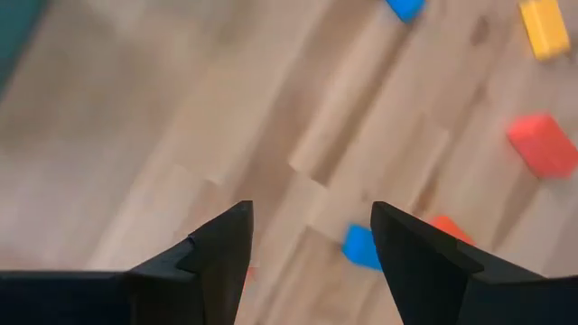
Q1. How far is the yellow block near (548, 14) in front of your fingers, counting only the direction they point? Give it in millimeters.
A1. Close to 238 millimeters.

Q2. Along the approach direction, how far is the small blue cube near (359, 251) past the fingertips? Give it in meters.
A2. 0.127 meters or so.

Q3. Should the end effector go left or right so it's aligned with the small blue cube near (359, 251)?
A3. Right!

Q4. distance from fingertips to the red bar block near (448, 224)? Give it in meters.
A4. It measures 0.237 meters.

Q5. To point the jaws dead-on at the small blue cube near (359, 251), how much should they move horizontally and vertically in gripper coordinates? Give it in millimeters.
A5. Move the gripper 52 millimeters to the right and 109 millimeters down.

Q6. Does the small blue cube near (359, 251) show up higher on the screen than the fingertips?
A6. No.

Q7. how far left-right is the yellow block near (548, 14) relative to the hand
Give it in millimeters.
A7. It comes to 254 millimeters to the right.

